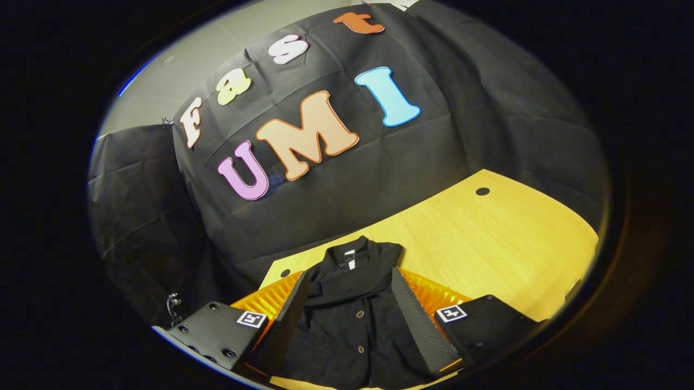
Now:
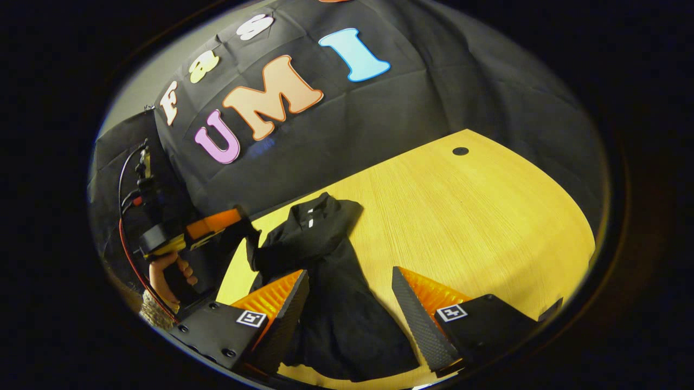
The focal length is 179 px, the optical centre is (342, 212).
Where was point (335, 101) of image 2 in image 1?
[370, 145]
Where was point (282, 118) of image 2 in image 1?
[317, 159]
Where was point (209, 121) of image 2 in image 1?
[237, 152]
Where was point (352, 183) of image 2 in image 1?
[387, 226]
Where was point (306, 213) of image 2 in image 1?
[343, 254]
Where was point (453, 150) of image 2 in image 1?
[476, 191]
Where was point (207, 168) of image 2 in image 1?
[228, 201]
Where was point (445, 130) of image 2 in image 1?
[466, 172]
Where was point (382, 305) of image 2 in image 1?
hidden
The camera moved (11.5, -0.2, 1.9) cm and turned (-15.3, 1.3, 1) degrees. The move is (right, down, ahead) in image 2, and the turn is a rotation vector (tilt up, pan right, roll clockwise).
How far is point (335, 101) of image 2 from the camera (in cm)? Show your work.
Match in image 1: (370, 145)
Lens distortion: too large to triangulate
Estimated depth ~ 54.5 cm
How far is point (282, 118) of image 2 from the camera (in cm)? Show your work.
Match in image 1: (317, 159)
Lens distortion: too large to triangulate
Estimated depth ~ 58.4 cm
